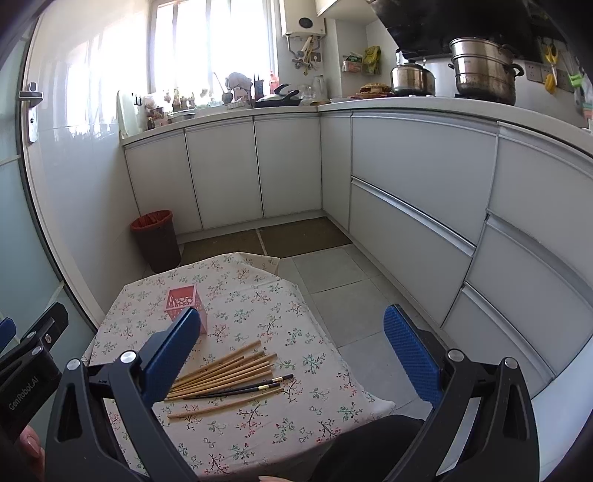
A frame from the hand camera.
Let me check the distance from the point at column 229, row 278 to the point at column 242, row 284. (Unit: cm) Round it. Approx. 5 centimetres.
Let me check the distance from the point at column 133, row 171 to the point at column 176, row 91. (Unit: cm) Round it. Approx. 85 centimetres.
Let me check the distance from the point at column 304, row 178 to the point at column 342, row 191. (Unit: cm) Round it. Approx. 31 centimetres.
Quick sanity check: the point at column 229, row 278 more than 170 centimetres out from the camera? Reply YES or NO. NO.
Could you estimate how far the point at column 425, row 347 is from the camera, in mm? Approx. 76 millimetres.
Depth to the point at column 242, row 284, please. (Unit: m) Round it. Approx. 0.66 metres.
